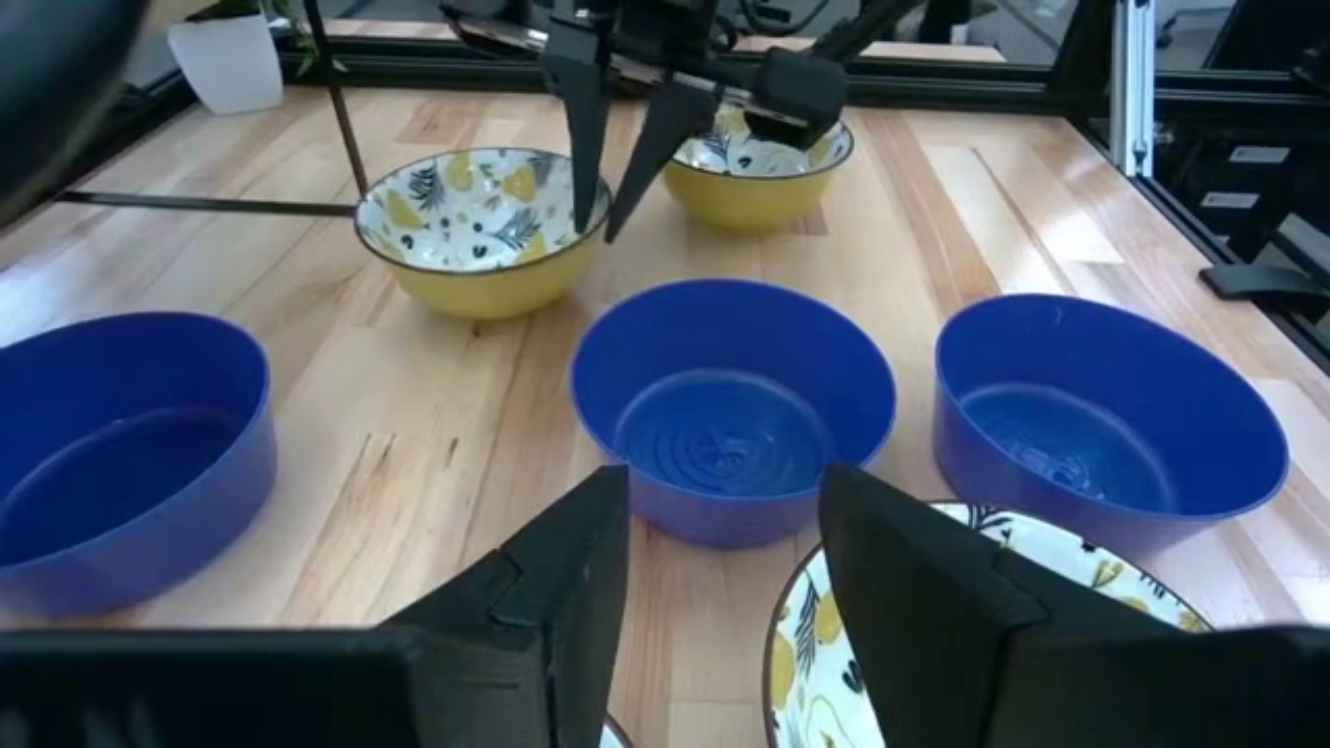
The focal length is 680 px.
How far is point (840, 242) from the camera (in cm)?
41.4
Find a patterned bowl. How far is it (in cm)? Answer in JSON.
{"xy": [464, 219], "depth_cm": 36.2}
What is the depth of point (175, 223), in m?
0.412
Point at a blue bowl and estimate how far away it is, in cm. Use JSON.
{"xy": [136, 426], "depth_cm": 27.6}
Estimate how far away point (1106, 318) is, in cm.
29.0
